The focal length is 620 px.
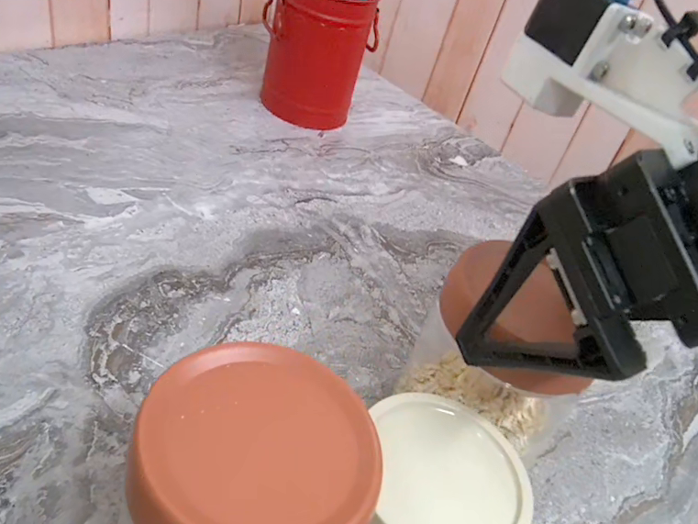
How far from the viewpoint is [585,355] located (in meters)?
0.23

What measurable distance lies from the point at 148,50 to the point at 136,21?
3.11 inches

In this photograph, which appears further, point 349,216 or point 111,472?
point 349,216

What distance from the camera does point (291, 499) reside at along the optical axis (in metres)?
0.18

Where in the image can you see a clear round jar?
(488, 391)

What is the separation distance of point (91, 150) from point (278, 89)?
0.615 feet

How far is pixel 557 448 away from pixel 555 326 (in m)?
0.16

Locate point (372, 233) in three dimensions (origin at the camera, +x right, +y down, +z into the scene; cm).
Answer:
(1.8, -1.9, 50.0)

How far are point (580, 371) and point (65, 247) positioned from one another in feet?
1.03

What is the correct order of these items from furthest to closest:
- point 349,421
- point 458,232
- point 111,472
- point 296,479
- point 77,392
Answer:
point 458,232
point 77,392
point 111,472
point 349,421
point 296,479

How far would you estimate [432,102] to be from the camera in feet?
2.56

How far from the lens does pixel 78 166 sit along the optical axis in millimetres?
456

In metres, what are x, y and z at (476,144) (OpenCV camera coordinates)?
(0.134, -0.113, 0.677)

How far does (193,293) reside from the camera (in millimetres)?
391

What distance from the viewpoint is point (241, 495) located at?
0.568ft

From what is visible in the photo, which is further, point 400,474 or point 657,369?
point 657,369

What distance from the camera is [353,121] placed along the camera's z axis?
2.104 feet

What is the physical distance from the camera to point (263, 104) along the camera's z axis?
0.61m
